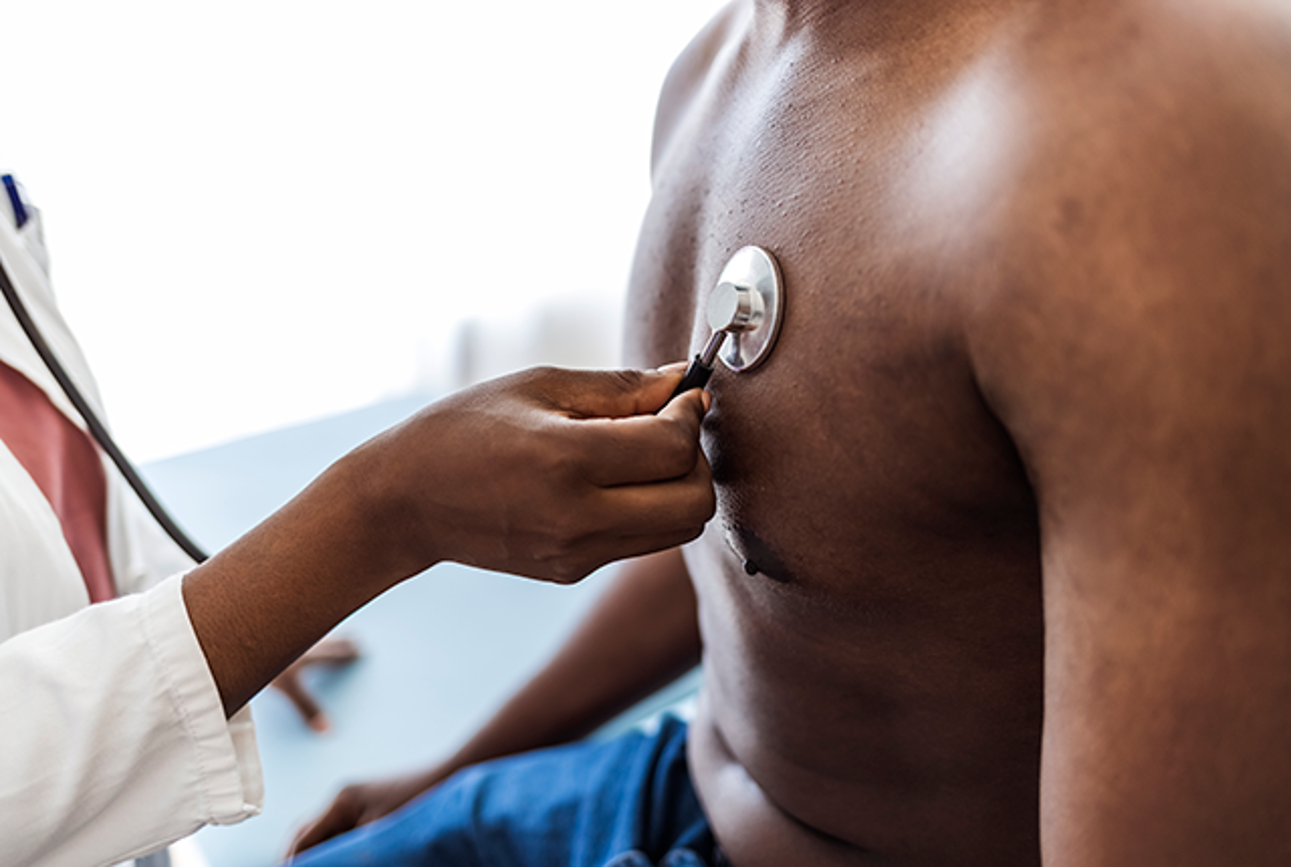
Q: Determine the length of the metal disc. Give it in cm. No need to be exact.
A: about 4 centimeters
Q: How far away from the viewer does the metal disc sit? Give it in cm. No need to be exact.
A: about 52 centimeters
